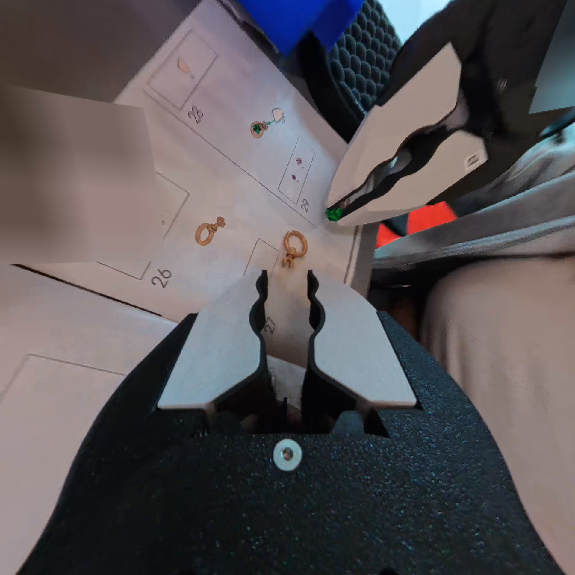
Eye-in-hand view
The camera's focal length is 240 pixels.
How far off is the surface at x=172, y=319 from whoever took this picture?
[1] 11.7 centimeters
[2] 6.4 centimeters
1
How far into the scene is the surface at x=15, y=371, counting from the camera?
[1] 3.9 centimeters
[2] 18.6 centimeters
[3] 8.6 centimeters
[4] 1.8 centimeters
3
Which one is deeper in the image, the surface at x=261, y=190 or the surface at x=529, y=307?
[1] the surface at x=529, y=307
[2] the surface at x=261, y=190
1
Tell me how far into the scene the surface at x=555, y=346 sits, measured from the camera.
[1] 1.6 centimeters
[2] 7.7 centimeters
[3] 16.6 centimeters
[4] 3.5 centimeters
3
Need to know the nearer one: the surface at x=476, y=89 or the surface at x=236, y=294.
[1] the surface at x=236, y=294
[2] the surface at x=476, y=89
1
